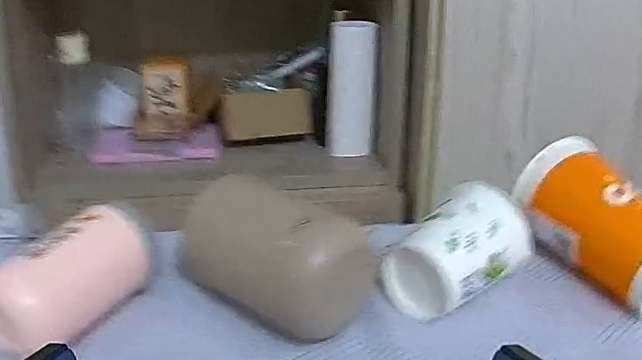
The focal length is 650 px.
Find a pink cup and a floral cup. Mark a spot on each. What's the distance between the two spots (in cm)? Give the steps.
Pink cup: pixel (68, 277), depth ≈ 35.5 cm
Floral cup: pixel (459, 259), depth ≈ 37.6 cm
Difference in the image plane ≈ 23.0 cm
Depth difference = 37.6 - 35.5 = 2.1 cm
Total distance = √(difference in the image plane² + depth difference²) = √(23.0² + 2.1²) = 23.1 cm
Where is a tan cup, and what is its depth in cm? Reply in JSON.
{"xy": [279, 264], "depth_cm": 35.4}
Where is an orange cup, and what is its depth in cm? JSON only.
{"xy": [606, 225], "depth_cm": 39.8}
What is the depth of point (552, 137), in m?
0.73
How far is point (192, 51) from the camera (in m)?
0.99
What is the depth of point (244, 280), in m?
0.37
